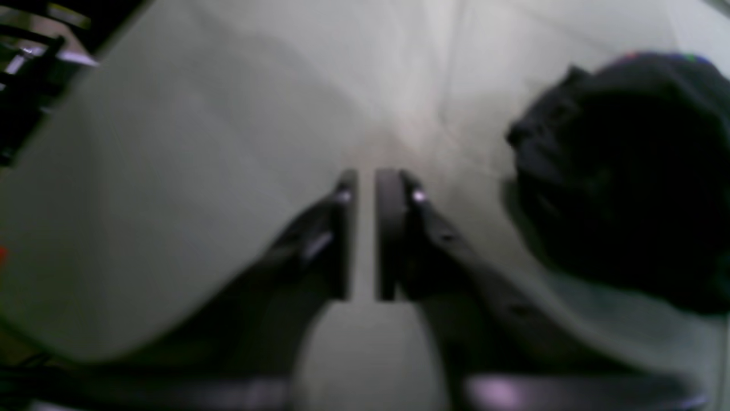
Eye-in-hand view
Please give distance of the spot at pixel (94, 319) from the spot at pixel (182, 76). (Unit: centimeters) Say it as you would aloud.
twenty-two centimetres
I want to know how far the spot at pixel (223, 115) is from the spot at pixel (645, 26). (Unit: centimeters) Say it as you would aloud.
forty-five centimetres
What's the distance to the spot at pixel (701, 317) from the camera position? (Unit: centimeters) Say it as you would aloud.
twenty-one centimetres
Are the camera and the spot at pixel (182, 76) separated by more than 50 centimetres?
no
